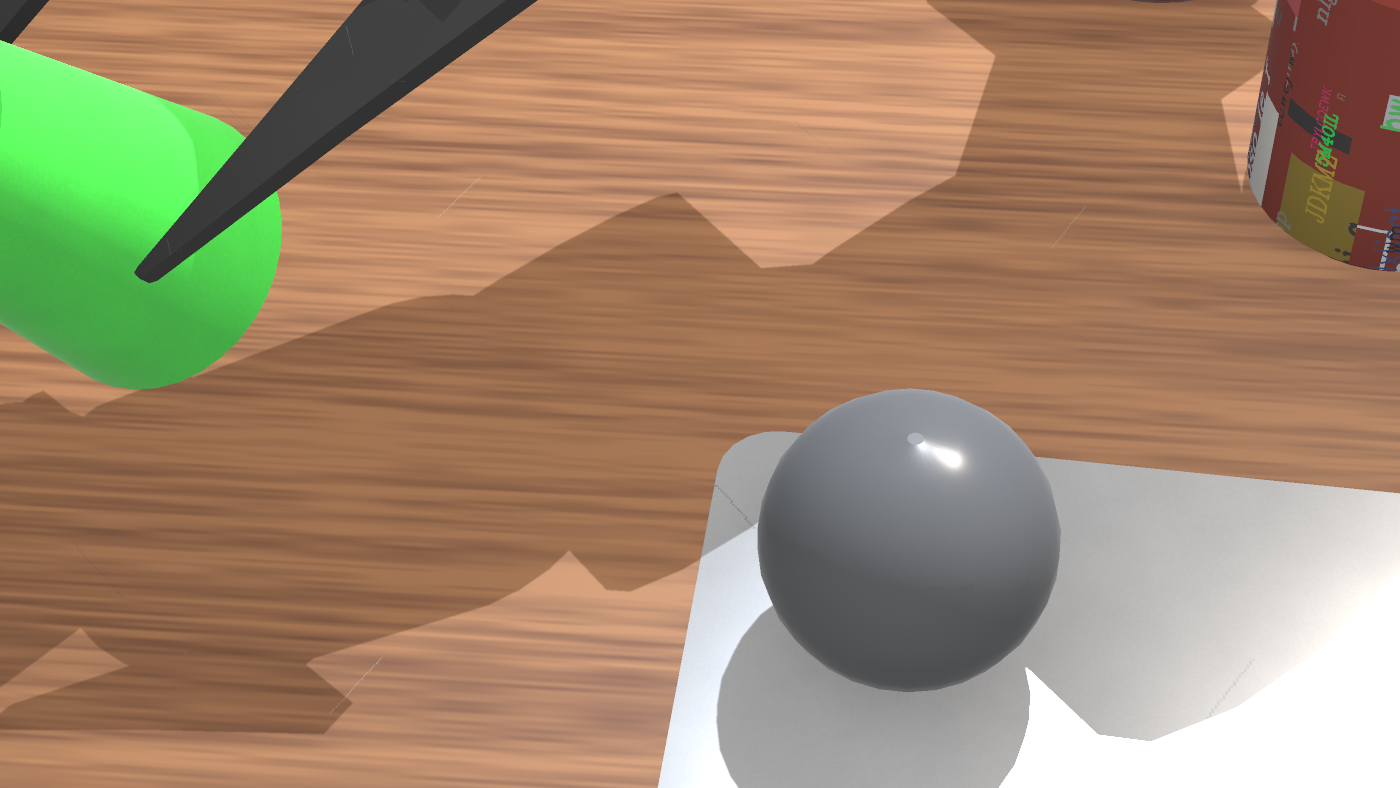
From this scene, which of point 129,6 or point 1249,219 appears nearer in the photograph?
point 1249,219

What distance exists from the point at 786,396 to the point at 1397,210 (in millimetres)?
160

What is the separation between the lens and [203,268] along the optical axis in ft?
1.960

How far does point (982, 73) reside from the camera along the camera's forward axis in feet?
2.468

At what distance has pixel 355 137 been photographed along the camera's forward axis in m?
0.737

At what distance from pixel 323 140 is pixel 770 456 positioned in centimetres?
15.0

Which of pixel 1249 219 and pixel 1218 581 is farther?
pixel 1249 219

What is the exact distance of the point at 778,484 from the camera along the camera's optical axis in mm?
584

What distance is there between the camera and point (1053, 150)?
2.396 feet

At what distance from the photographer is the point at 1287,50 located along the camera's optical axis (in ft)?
2.194

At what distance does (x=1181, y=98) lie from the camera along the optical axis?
0.744 m

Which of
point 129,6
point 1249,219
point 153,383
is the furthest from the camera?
point 129,6

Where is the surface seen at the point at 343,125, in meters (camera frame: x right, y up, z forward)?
(-0.075, 0.056, 0.562)

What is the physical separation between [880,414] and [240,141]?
0.165 meters

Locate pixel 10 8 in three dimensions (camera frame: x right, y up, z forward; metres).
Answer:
(-0.153, 0.086, 0.599)

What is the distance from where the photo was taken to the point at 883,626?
1.857 feet
